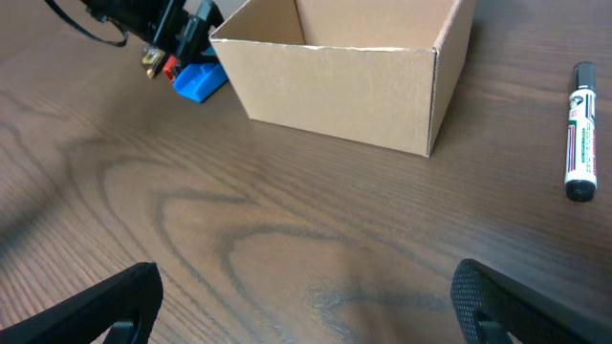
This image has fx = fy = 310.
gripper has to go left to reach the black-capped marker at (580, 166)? no
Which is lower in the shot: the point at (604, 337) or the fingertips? the point at (604, 337)
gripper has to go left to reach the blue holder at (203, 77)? yes
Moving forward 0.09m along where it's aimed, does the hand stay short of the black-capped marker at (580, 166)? yes
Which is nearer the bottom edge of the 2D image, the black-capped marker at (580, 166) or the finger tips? the finger tips
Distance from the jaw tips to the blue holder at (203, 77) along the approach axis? 322mm
